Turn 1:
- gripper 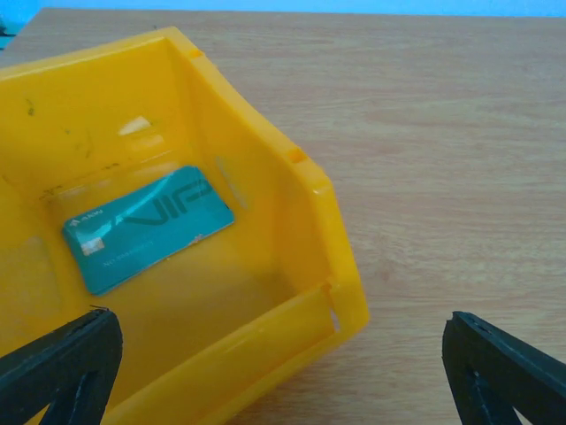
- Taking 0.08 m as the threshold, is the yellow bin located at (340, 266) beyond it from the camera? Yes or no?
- Yes
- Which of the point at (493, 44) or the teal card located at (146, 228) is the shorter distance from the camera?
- The teal card located at (146, 228) is closer to the camera.
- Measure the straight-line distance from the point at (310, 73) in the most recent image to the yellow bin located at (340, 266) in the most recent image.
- Roughly 0.229 m in a straight line.
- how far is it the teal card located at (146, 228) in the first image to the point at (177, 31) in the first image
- 0.111 m
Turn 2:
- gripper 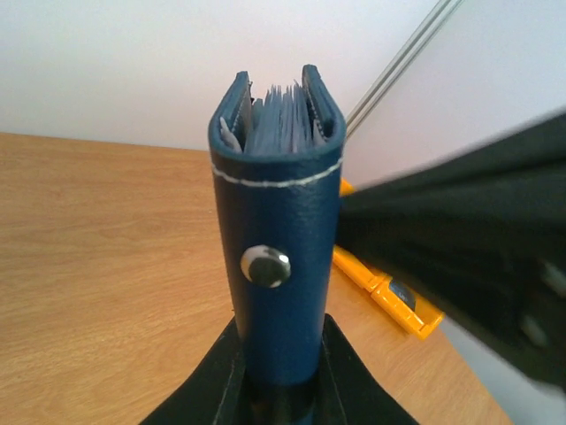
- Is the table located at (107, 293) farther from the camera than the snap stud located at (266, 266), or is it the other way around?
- The table is the more distant one.
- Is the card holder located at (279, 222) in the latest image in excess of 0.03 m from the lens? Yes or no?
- Yes
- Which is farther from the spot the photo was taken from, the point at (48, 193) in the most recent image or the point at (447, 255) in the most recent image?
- The point at (48, 193) in the most recent image is further.
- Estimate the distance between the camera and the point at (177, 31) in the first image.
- Around 0.189 m.
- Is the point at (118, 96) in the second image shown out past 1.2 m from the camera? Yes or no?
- No
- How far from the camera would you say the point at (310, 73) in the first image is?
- 0.310 m from the camera.
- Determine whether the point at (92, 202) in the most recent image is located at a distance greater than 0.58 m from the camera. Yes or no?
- No
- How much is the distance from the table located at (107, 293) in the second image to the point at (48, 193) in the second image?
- My estimate is 0.155 m.
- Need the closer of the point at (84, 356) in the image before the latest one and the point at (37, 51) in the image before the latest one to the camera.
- The point at (84, 356) in the image before the latest one, by the look of it.
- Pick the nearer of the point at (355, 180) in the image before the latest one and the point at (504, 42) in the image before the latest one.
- The point at (355, 180) in the image before the latest one is closest.
